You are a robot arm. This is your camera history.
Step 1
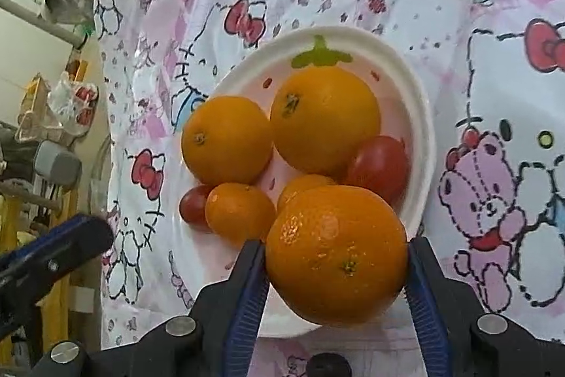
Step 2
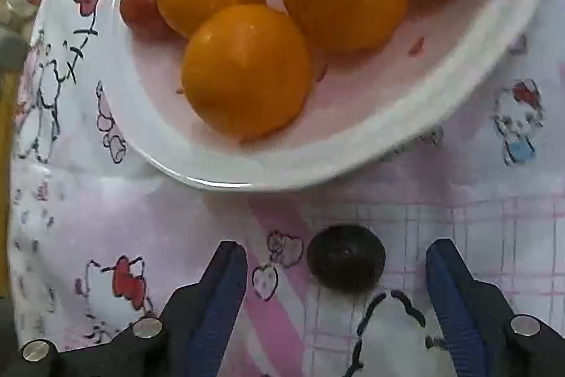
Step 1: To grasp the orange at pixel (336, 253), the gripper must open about 4.0 centimetres.
